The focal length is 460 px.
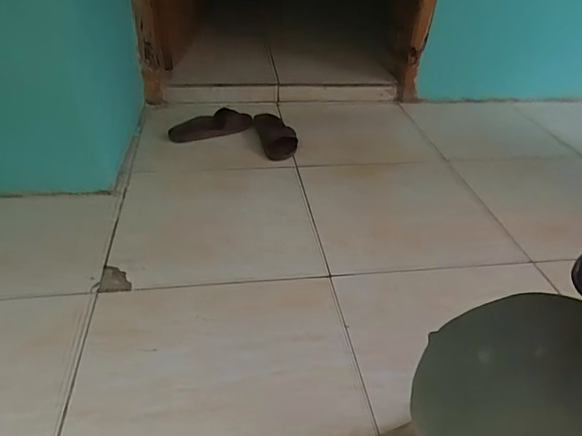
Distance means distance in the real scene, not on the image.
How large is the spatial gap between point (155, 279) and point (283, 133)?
21.72 inches

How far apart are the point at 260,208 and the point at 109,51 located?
59.4 cm

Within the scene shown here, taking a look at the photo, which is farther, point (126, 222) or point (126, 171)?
point (126, 171)

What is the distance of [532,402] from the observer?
0.678ft

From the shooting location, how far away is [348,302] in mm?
775

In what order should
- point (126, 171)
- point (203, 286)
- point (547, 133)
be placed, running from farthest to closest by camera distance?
point (547, 133)
point (126, 171)
point (203, 286)

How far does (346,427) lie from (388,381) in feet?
0.320

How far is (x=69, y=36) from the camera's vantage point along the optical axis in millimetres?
1133

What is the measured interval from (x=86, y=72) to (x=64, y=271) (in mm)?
625

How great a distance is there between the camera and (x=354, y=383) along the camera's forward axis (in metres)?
0.642

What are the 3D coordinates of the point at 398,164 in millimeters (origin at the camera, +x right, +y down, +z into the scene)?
(283, -142, 1220)

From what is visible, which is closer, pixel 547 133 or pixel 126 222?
pixel 126 222

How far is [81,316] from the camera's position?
717mm

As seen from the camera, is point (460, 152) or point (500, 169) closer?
point (500, 169)

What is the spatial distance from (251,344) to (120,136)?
927mm

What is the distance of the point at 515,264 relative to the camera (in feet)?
2.907

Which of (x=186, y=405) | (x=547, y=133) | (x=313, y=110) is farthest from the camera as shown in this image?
(x=547, y=133)

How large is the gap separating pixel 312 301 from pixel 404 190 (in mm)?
426

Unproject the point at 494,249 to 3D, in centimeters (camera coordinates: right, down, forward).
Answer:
(40.4, 6.3, 91.2)

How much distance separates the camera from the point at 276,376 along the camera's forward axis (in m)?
0.636

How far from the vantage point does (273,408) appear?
59.8 cm

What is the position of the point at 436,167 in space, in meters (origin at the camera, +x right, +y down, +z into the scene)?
(0.391, -0.137, 1.242)

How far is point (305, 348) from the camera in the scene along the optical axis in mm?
683
